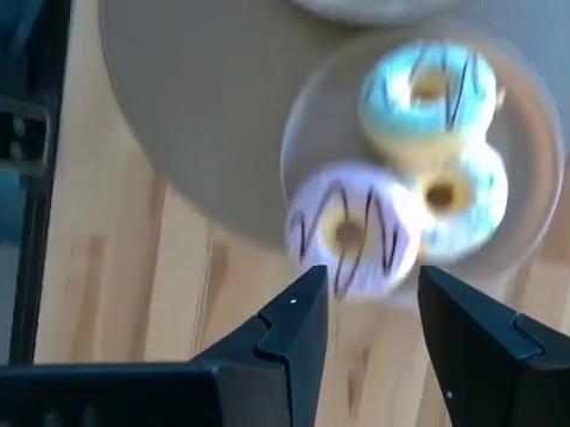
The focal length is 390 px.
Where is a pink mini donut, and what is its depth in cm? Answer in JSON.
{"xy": [355, 212], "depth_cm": 23.3}
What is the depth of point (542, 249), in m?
0.278
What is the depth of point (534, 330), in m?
0.068
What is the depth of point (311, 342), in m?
0.077
